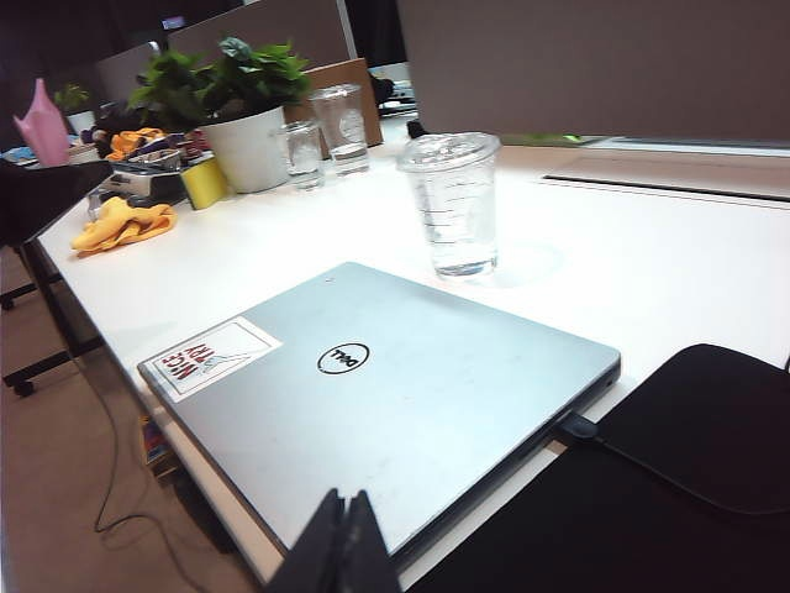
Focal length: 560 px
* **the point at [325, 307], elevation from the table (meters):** 0.021
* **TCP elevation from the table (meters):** 0.168
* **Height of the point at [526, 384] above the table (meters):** 0.022
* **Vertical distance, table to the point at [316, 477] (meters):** 0.023
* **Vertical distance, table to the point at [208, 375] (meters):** 0.022
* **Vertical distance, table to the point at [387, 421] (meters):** 0.023
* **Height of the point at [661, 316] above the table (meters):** 0.000
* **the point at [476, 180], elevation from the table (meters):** 0.098
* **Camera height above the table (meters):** 0.241
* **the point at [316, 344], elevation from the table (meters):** 0.022
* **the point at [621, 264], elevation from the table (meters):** 0.000
